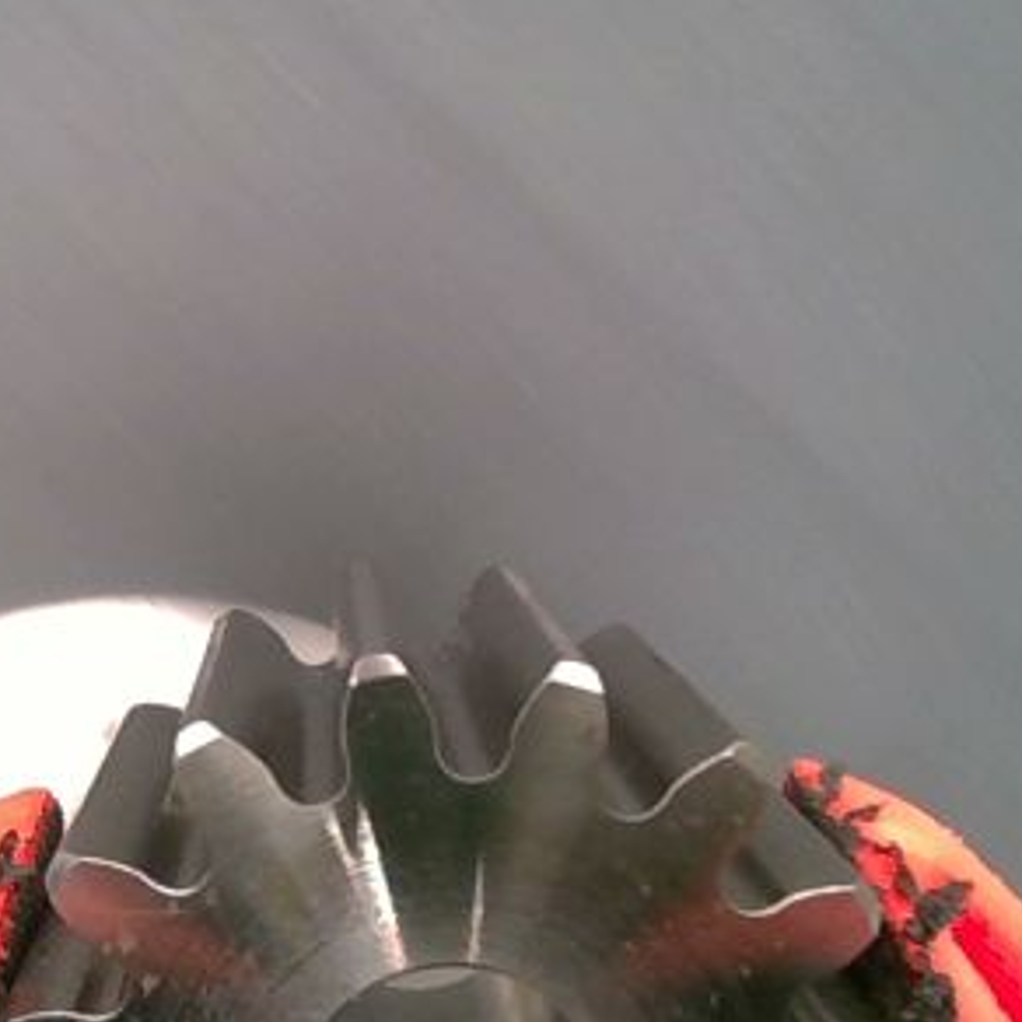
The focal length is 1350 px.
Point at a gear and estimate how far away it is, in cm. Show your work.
Location: (435, 964)
Edge pixels: (36, 952), (859, 952)
Apparent span = 859 − 36 = 823 px
Real span ≈ 4.5 cm
Depth = focal length × real span / apparent span = 1350 × 4.5 / 823 = 7.4 cm
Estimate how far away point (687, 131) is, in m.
0.183
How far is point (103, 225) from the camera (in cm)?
17.4
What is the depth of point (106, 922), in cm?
7.1
